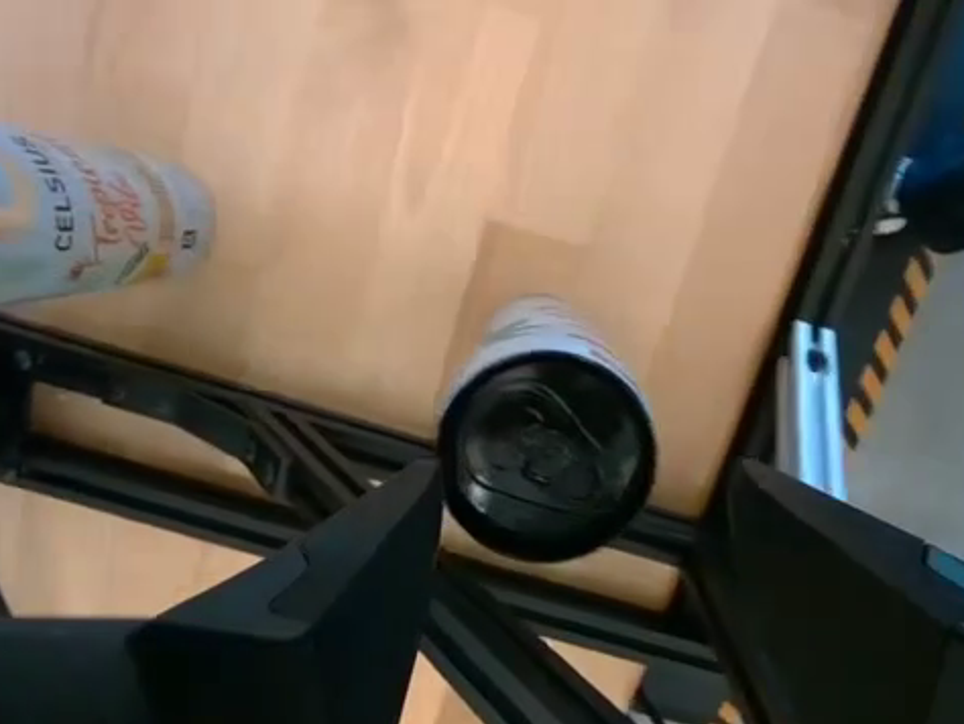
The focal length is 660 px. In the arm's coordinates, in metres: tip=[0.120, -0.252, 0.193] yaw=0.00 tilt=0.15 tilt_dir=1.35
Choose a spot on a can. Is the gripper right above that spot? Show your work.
Can: at (546, 456)
Where the gripper would land: (559, 417)
Error right in the picture ≈ -0.003 m
Error up in the picture ≈ -0.010 m
Picture right, in the arm's axes = (cos(yaw), sin(yaw)) = (cos(0.00), sin(0.00)) = (1.000, 0.000)
Picture up, in the arm's axes = (-sin(yaw), cos(yaw)) = (0.000, 1.000)
Move = error right × picture right + error up × picture up = -0.003 × (1.000, 0.000) + (-0.010) × (0.000, 1.000) = (-0.003, -0.010) m
Target = tip + move = (0.120, -0.252) + (-0.003, -0.010) = (0.117, -0.262) m
Distance to move = √((-0.003)² + (-0.010)²) = 0.010 m
Lined up (within 0.02 m)? 0.010 < 0.02, so yes
